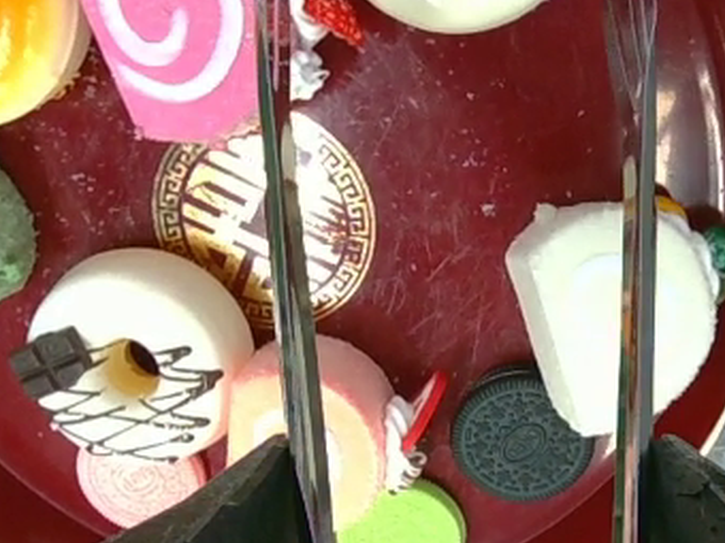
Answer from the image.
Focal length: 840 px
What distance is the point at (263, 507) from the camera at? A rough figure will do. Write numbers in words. One hundred twenty-four millimetres.
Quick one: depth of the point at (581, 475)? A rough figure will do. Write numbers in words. Two hundred fifty-six millimetres.
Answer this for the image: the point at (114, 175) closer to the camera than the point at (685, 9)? No.
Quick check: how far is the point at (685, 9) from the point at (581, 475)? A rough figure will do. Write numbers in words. One hundred forty-two millimetres.
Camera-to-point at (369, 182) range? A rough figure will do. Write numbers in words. Two hundred fifty-eight millimetres.
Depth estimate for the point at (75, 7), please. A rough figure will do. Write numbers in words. Two hundred thirty-two millimetres.
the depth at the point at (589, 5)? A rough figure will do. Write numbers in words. Two hundred thirty-one millimetres.
